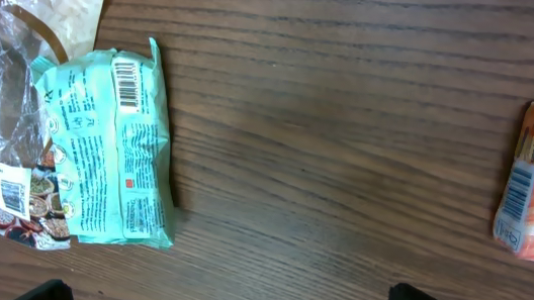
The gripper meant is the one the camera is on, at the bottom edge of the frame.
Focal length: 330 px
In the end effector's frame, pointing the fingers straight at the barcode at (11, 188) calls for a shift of 14.5 centimeters left and 2.1 centimeters down.
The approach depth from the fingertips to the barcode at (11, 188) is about 11.4 centimeters.
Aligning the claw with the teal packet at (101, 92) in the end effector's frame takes 7.6 centimeters left and 3.9 centimeters up.
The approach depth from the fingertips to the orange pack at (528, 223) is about 6.0 centimeters.
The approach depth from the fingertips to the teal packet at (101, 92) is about 11.4 centimeters.
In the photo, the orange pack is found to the right of the gripper.
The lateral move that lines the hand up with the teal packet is 7.6 centimeters left.
